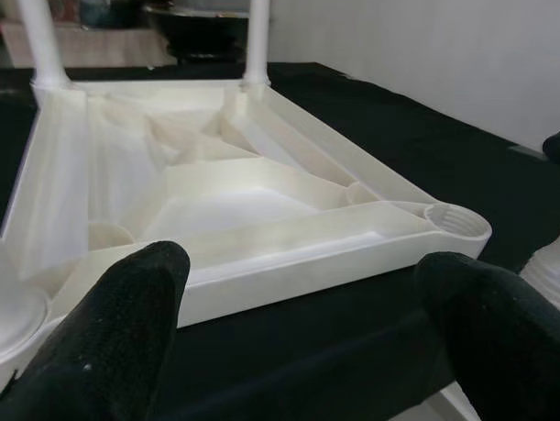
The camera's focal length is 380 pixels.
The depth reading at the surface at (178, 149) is 0.413 m.
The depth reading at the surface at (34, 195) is 0.306 m.
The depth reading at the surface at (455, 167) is 0.491 m.
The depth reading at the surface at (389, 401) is 0.281 m.
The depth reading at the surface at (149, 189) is 0.334 m.
